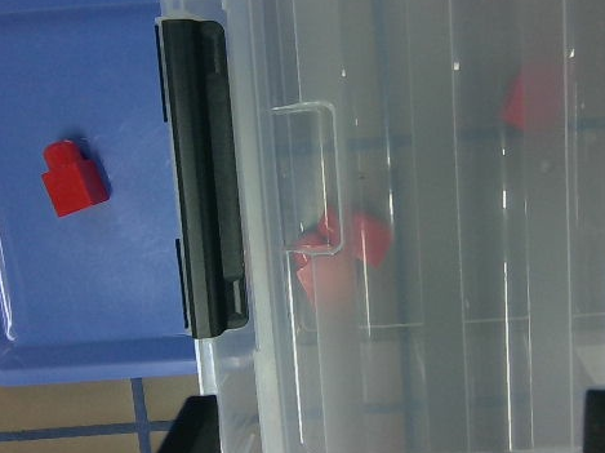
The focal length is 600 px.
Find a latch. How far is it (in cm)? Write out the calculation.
Pixel: (200, 176)
Endpoints: (189, 19), (216, 337)
Size in pixels = √((216 − 189)² + (337 − 19)²) = 319 px
True size ≈ 17.2 cm
Depth = focal length × true size ÷ size in pixels = 600 × 17.2 ÷ 319 = 32.4 cm
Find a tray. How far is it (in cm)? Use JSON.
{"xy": [13, 306], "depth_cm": 51.6}
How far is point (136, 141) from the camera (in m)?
0.497
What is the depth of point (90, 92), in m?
0.492
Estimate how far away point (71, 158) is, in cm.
48.1
